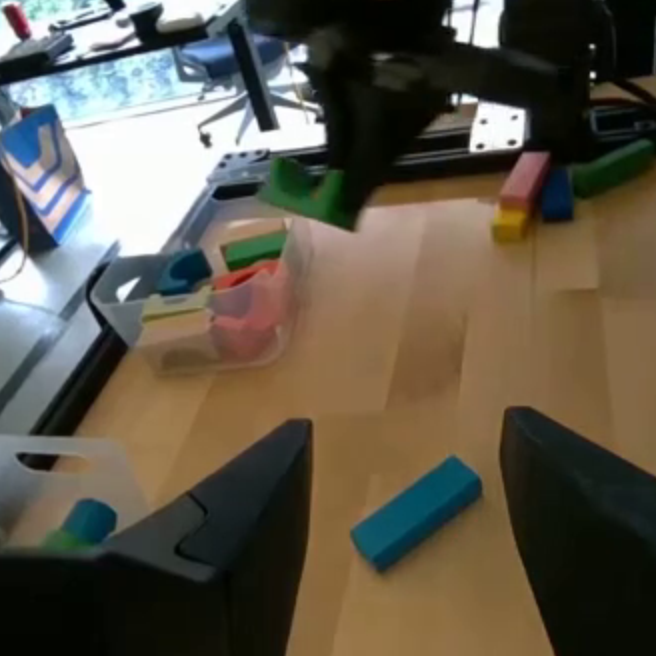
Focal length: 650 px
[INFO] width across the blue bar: 2.6 centimetres.
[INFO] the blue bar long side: 7.7 centimetres.
